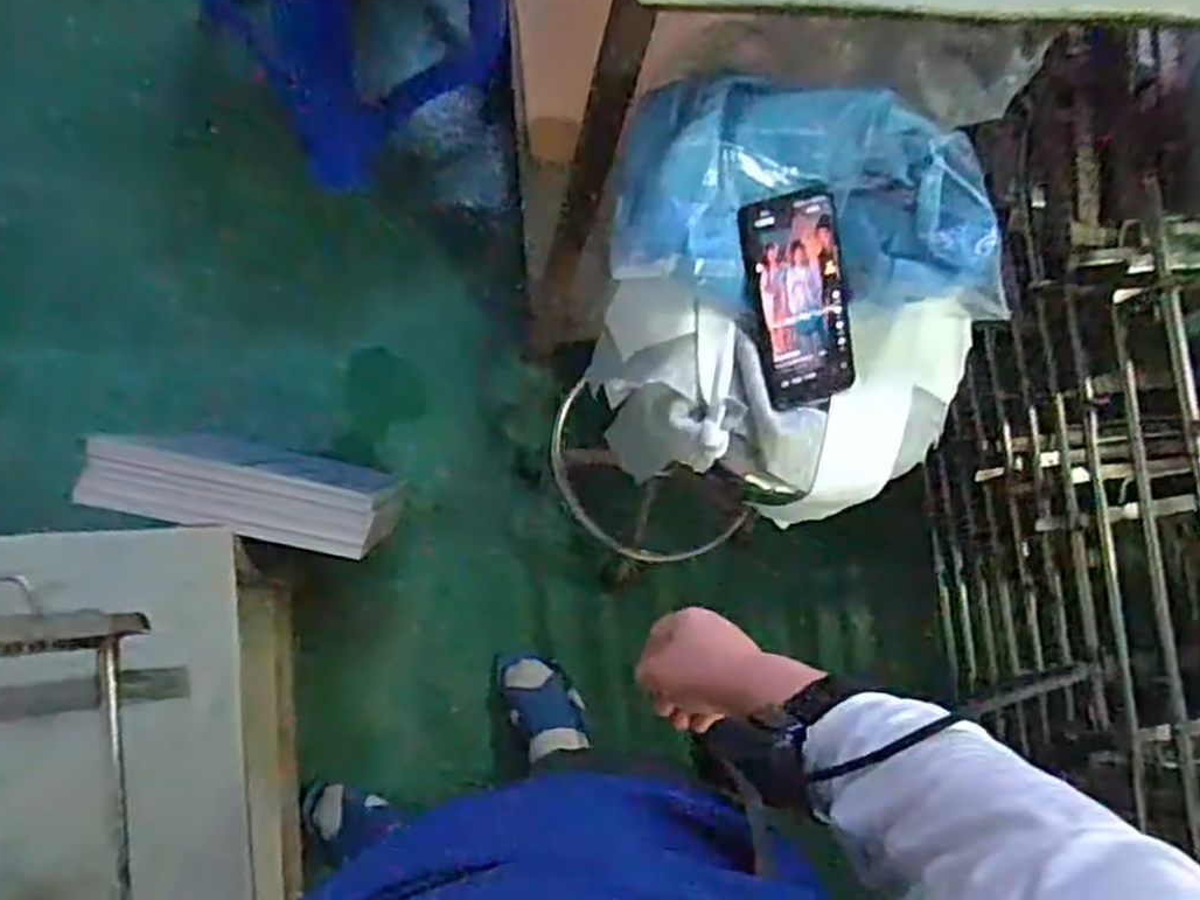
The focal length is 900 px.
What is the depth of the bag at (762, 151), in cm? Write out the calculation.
Edges: (609, 210), (998, 220)
Physical size across the line of sight ~ 30.1 cm
Size in the image = sqrt((998 - 609)**2 + (220 - 210)**2) = 389 px
Depth = focal length * physical size / size in the image = 900 * 30.1 / 389 = 69.6 cm
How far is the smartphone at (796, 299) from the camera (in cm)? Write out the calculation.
Edges: (785, 193), (818, 406)
Physical size across the line of sight ~ 17.2 cm
Size in the image = sqrt((818 - 785)**2 + (406 - 193)**2) = 216 px
Depth = focal length * physical size / size in the image = 900 * 17.2 / 216 = 71.7 cm
